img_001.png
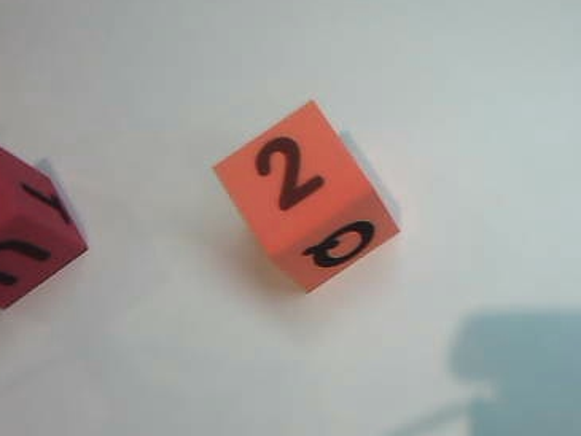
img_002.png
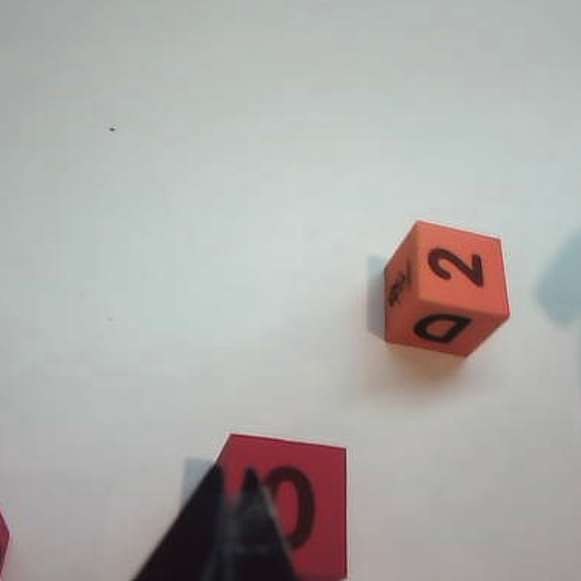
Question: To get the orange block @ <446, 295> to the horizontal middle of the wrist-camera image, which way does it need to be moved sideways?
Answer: Left.

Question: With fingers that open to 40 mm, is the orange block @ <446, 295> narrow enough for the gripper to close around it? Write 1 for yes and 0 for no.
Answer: 0

